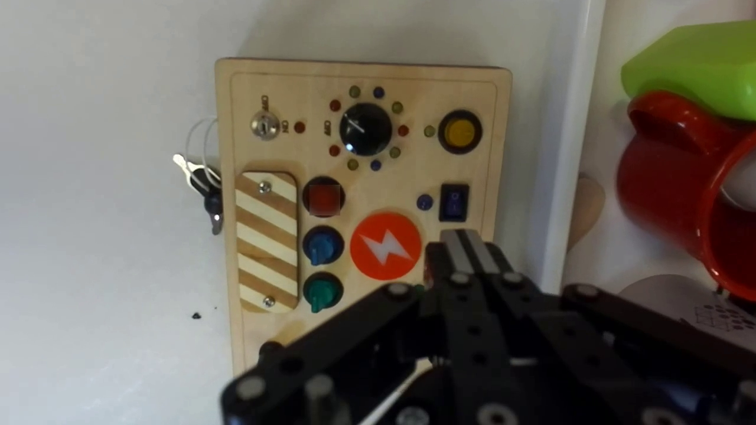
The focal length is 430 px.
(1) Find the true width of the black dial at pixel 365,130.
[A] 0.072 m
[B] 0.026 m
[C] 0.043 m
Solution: [B] 0.026 m
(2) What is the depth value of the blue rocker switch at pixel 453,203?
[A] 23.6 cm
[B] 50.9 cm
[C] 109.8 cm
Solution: [A] 23.6 cm
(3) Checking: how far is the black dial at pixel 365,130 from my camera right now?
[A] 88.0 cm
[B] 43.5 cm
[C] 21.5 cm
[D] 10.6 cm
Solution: [C] 21.5 cm
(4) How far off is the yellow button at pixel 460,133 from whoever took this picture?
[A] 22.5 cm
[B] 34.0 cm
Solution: [A] 22.5 cm
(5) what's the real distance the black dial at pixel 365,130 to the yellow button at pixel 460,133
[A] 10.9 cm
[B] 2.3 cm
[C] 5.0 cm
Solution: [C] 5.0 cm
